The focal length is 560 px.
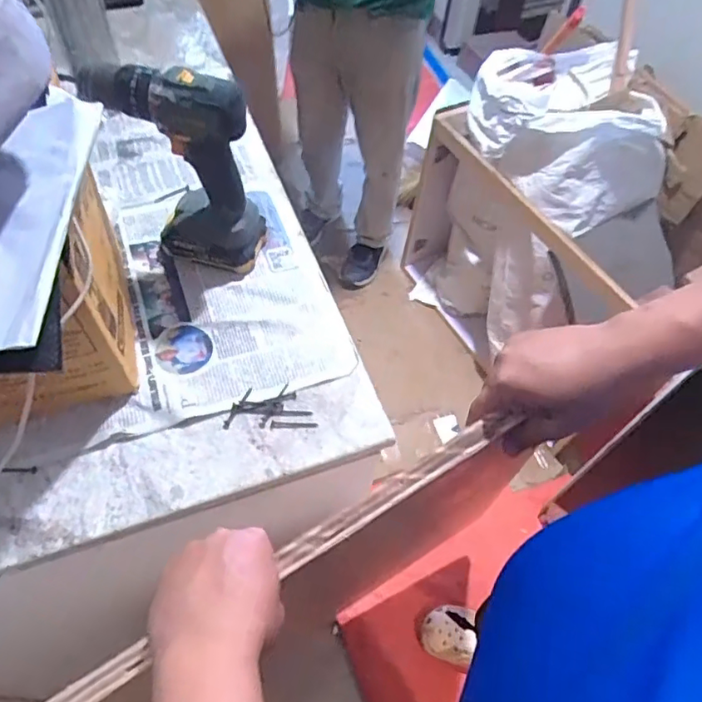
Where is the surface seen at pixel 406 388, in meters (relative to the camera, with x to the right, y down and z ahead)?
(0.175, 0.120, 1.767)

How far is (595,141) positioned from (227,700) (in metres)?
1.175

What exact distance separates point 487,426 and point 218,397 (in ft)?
0.917

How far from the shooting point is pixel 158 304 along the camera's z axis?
25.42 inches

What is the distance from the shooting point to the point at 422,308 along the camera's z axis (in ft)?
5.885

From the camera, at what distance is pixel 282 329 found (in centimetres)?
63.2

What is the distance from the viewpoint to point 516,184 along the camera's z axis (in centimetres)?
128.0

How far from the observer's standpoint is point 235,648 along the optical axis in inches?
12.95

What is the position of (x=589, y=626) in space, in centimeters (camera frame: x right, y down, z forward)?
(12.4, 14.3, 29.1)

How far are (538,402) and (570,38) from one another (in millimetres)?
1189

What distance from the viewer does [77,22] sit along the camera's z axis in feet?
2.391

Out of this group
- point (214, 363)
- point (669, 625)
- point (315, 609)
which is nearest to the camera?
point (669, 625)

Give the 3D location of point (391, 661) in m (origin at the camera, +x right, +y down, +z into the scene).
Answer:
(0.091, 0.700, 1.260)

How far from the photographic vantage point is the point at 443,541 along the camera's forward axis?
1350 millimetres

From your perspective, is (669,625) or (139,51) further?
(139,51)

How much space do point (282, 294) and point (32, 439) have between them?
0.989 feet

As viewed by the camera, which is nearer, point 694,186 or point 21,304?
point 21,304

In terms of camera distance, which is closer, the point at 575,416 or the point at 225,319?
the point at 575,416

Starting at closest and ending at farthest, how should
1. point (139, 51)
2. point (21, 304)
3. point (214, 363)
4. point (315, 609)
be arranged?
point (21, 304)
point (214, 363)
point (139, 51)
point (315, 609)

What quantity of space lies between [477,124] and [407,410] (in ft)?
2.796

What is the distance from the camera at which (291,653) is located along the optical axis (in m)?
1.228

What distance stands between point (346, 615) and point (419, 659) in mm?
189

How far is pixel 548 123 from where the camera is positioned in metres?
1.126
